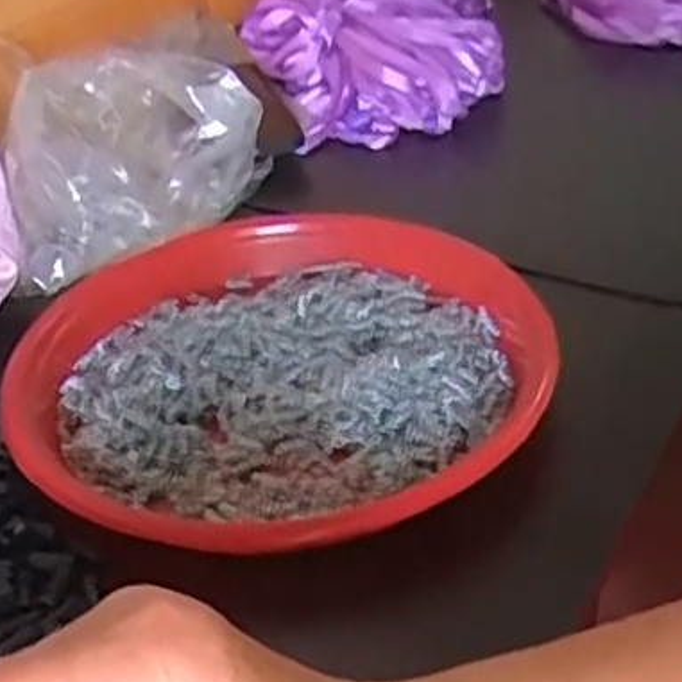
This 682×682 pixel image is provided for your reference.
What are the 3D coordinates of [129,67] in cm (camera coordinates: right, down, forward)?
(-11.4, -14.9, 58.2)

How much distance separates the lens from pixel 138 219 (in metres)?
0.536

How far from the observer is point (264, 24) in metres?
0.798

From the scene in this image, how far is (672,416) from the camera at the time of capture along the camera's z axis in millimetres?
554

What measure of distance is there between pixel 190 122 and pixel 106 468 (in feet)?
0.829

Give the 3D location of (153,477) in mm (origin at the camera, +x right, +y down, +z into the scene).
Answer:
(-77, 56, 432)

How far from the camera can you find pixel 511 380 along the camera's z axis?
47.1 cm

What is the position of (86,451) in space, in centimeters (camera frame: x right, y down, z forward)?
(-10.7, 4.7, 44.2)

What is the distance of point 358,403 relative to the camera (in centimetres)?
44.7

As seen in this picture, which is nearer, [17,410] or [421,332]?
[17,410]

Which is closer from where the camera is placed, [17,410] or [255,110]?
[17,410]

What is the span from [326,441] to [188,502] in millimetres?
63

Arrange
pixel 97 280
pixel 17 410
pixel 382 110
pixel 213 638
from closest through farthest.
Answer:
pixel 213 638, pixel 17 410, pixel 97 280, pixel 382 110

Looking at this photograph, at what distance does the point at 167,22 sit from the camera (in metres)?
0.828

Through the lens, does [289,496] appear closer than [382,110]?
Yes

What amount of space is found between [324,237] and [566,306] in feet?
0.440

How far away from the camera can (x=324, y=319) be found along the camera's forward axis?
0.510 metres

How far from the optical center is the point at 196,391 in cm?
46.6

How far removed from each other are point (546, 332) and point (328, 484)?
0.409ft

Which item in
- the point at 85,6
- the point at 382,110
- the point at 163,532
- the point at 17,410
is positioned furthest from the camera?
the point at 85,6

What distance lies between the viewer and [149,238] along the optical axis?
0.556 m

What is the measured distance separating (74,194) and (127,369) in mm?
94

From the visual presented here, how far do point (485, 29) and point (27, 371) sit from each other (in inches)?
16.73
